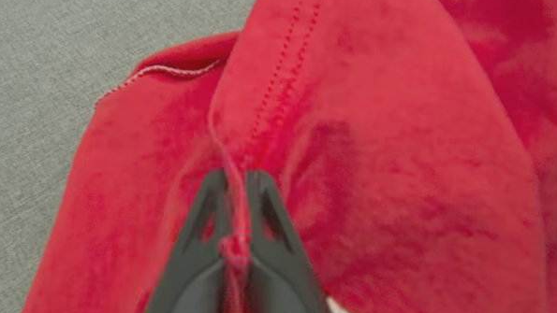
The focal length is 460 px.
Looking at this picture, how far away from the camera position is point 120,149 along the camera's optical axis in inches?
5.26

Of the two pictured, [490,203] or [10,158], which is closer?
[490,203]

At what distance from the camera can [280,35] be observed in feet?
0.37

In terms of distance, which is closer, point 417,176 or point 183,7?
point 417,176

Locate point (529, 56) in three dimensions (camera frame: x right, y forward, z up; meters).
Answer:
(0.055, 0.107, 0.022)

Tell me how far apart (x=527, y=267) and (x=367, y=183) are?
33mm

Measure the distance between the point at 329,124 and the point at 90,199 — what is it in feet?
0.24

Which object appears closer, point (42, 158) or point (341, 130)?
point (341, 130)

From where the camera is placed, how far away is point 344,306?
0.10 meters

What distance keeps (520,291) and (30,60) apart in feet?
0.71

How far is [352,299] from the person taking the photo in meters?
0.09

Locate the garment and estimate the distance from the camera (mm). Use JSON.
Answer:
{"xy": [373, 119], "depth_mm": 99}

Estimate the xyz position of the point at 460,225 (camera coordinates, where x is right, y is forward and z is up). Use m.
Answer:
(0.035, 0.092, -0.013)

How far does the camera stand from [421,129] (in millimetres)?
96

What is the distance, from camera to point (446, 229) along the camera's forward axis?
9.2cm

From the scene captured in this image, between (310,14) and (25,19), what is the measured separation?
19.0 cm

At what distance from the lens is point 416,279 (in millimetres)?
92

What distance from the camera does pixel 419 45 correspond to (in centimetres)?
10.5
